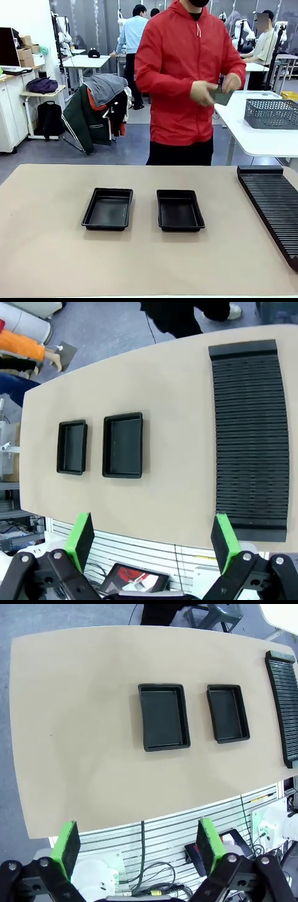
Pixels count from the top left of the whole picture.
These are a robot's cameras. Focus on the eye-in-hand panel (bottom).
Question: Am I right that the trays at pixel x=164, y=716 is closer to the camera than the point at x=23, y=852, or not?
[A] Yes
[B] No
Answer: [A]

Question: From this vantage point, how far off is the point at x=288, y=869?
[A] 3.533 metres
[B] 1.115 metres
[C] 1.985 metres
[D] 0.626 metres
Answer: [C]

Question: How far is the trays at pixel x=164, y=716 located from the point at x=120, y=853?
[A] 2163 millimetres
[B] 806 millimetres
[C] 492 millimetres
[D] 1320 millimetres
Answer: [C]

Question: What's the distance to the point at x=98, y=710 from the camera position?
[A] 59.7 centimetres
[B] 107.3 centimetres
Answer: [A]

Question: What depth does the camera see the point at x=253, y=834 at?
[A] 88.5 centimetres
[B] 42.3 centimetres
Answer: [A]

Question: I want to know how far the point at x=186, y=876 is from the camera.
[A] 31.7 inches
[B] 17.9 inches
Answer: [A]

